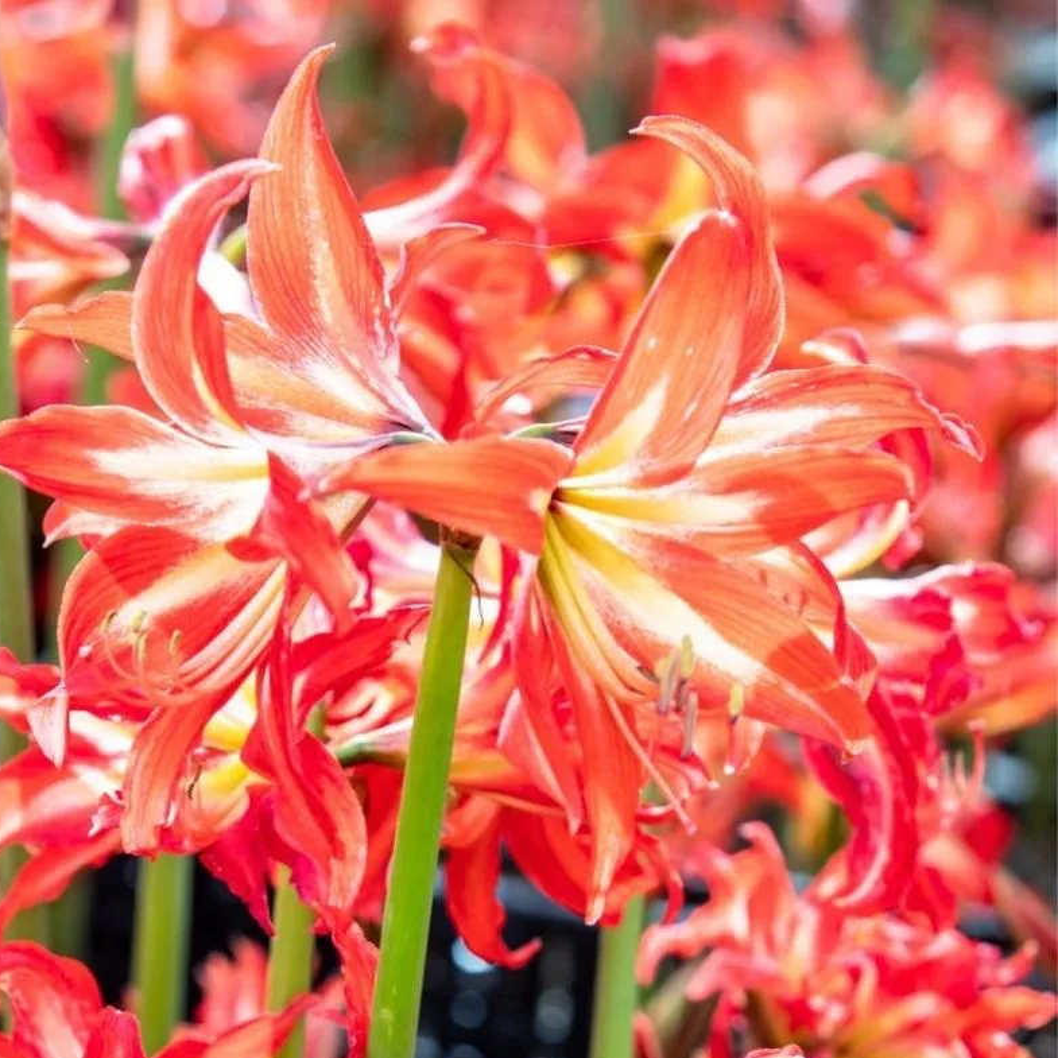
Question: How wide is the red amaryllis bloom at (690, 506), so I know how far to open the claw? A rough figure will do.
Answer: 11 cm

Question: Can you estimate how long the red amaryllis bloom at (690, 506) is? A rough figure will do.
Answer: 16 cm

